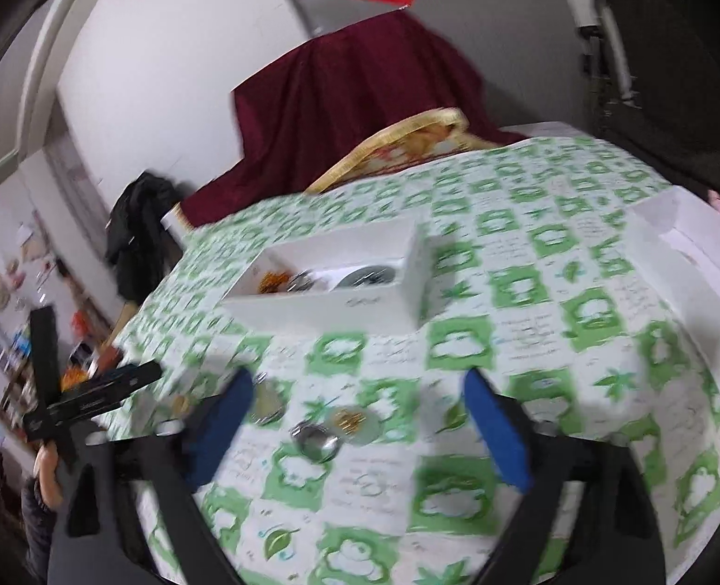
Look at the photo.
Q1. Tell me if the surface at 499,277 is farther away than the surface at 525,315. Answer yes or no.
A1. Yes

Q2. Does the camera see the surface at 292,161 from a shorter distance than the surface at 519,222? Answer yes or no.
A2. No

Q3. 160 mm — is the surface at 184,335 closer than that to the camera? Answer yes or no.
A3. No

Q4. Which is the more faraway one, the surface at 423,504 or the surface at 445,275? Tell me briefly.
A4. The farther one is the surface at 445,275.

